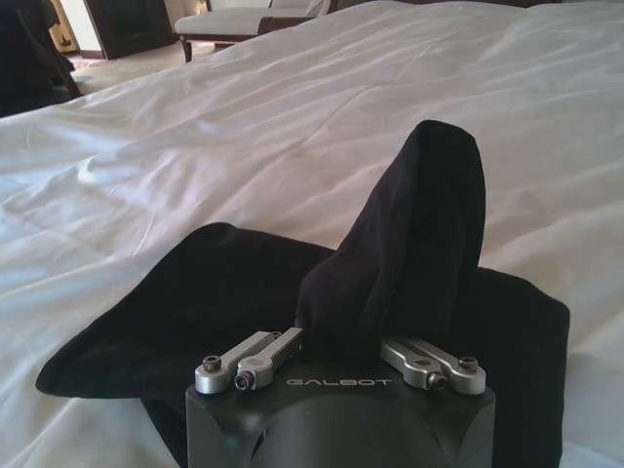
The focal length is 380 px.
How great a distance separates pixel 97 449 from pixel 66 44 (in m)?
4.998

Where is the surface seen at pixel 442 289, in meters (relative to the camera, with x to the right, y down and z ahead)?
(0.059, 0.023, 0.168)

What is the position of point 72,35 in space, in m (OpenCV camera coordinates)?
(-2.547, -2.194, 4.084)

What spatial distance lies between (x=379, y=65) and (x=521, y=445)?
25.84 inches

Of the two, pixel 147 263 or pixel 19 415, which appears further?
pixel 147 263

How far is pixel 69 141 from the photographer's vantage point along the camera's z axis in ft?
1.731

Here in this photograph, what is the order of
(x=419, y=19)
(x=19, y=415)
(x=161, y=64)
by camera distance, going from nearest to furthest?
(x=19, y=415)
(x=419, y=19)
(x=161, y=64)

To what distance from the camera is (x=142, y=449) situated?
0.683ft

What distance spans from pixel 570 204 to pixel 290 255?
0.261 metres

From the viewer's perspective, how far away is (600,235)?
12.05 inches

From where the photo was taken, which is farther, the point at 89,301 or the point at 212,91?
the point at 212,91

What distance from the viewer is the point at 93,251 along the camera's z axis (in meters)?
0.346

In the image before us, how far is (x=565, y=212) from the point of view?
1.103 feet

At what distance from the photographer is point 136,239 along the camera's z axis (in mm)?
353

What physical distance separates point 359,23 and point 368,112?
73.1 cm

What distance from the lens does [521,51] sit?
28.08 inches

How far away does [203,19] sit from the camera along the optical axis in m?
3.382

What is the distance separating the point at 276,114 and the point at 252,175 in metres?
0.182

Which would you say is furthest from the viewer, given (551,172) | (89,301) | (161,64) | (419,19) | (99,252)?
(161,64)

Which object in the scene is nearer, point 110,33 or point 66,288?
point 66,288

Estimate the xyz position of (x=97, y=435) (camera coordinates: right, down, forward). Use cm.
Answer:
(-12.0, 11.3, 21.5)

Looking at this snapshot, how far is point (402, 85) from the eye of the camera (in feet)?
1.959

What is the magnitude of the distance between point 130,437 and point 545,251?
0.316m
